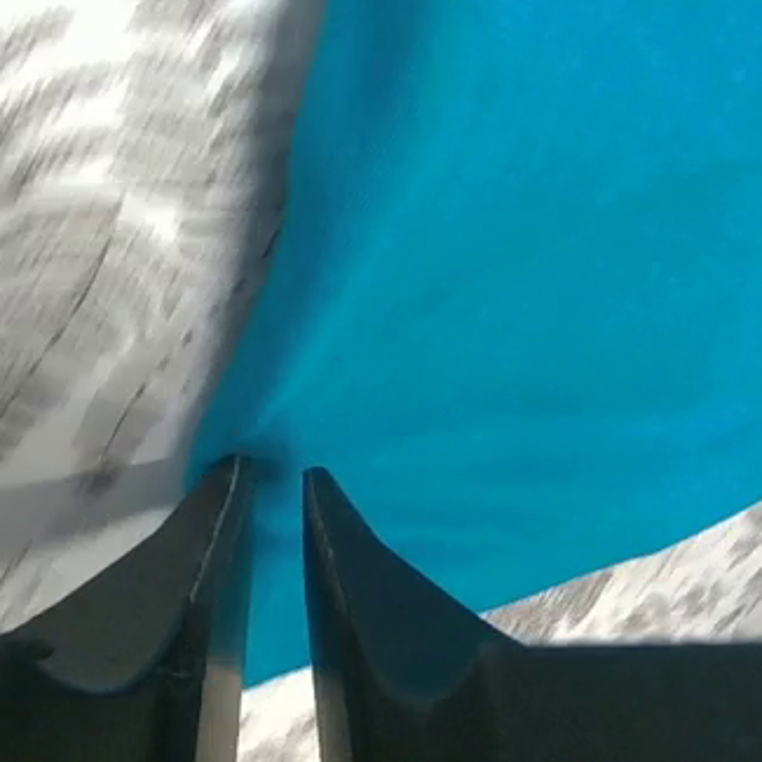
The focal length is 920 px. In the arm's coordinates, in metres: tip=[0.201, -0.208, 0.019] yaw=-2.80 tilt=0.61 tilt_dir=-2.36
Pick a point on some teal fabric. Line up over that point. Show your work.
Teal fabric: pixel (674, 113)
Where the gripper would land: (258, 469)
Error right in the picture ≈ 0.080 m
Error up in the picture ≈ 0.046 m
Picture right, in the arm's axes = (cos(yaw), sin(yaw)) = (cos(-2.80), sin(-2.80)) = (-0.942, -0.335)
Picture up, in the arm's axes = (-sin(yaw), cos(yaw)) = (0.335, -0.942)
Move = error right × picture right + error up × picture up = 0.080 × (-0.942, -0.335) + 0.046 × (0.335, -0.942) = (-0.060, -0.070) m
New position = tip + move = (0.201, -0.208) + (-0.060, -0.070) = (0.141, -0.278) m
Distance to move = √((-0.060)² + (-0.070)²) = 0.092 m
Already lined up (within 0.02 m)? 0.092 ≥ 0.02, so no
